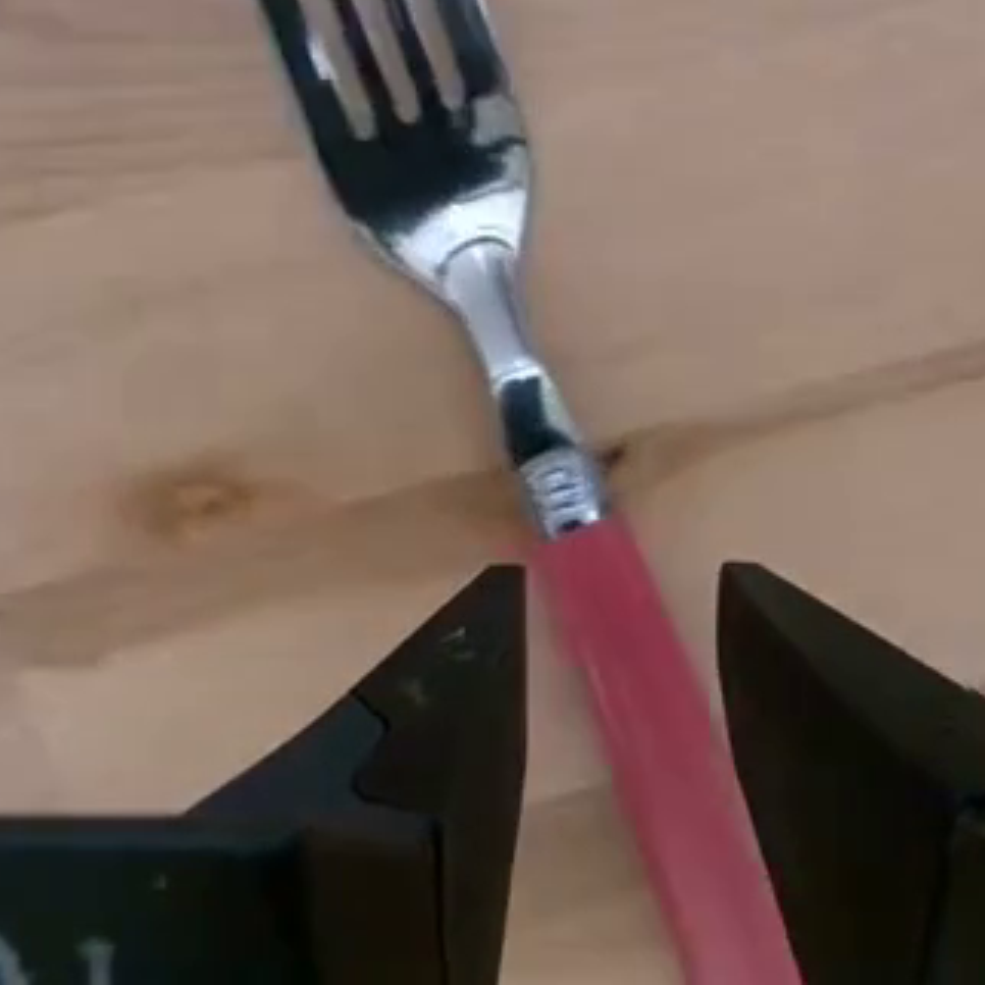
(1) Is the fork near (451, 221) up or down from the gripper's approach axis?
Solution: up
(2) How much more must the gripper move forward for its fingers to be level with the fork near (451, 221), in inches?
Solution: around 1.9 in
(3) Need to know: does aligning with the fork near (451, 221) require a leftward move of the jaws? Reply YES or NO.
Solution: YES
